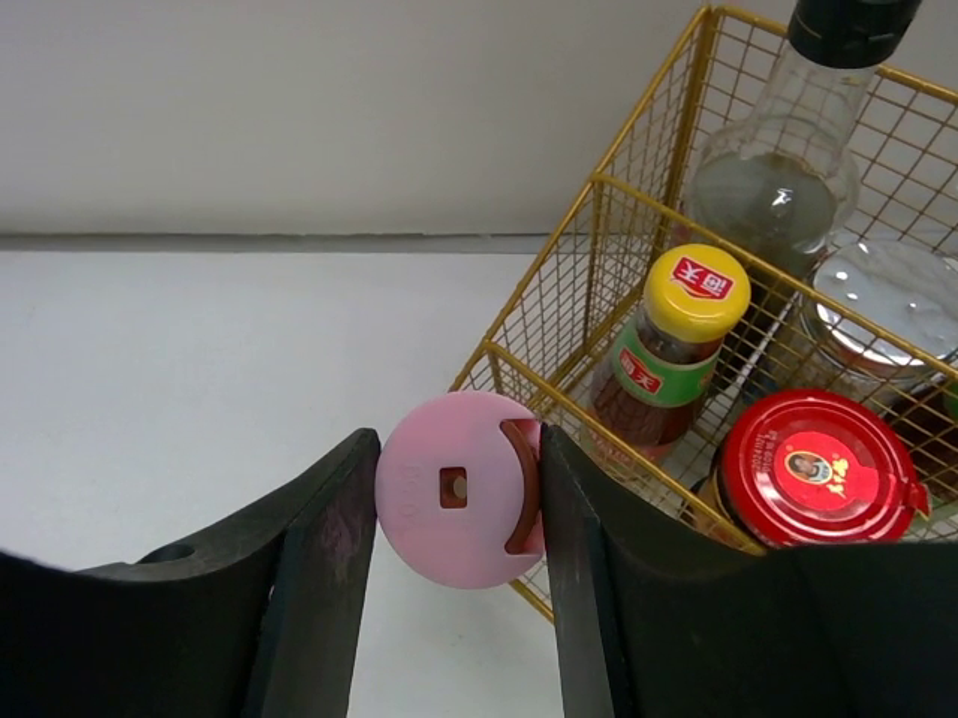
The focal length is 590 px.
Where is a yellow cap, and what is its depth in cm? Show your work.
Location: (696, 298)
Opposite edges: (650, 269), (741, 315)
Apparent size = √((741 - 650)² + (315 - 269)²) = 102 px
Physical size ≈ 3.3 cm
Distance from the camera = focal length × physical size / apparent size = 590 × 3.3 / 102 = 19.1 cm
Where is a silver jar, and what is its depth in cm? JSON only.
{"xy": [900, 284], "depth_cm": 23.0}
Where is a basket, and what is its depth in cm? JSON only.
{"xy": [566, 332], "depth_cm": 45.1}
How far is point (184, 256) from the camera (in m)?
0.533
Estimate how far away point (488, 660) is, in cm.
35.7
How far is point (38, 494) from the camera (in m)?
0.443
